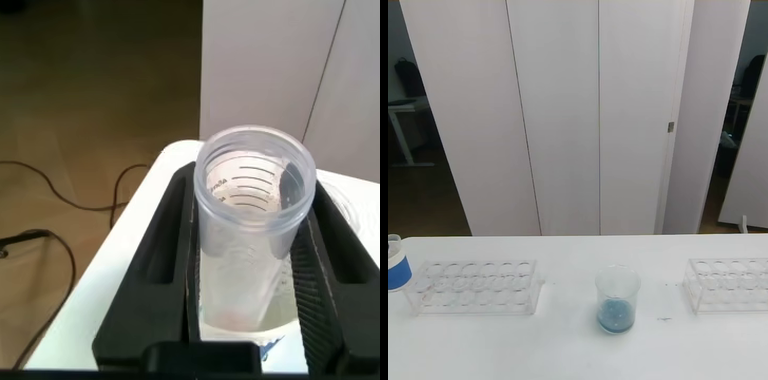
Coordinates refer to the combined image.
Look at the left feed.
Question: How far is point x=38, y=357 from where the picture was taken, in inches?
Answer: 8.1

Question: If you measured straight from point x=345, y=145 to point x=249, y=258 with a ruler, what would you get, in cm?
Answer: 122.5

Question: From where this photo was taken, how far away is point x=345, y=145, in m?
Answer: 1.185

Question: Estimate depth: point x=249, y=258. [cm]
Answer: 10.0

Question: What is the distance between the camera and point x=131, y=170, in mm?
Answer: 1425

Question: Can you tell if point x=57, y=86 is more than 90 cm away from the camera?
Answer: yes

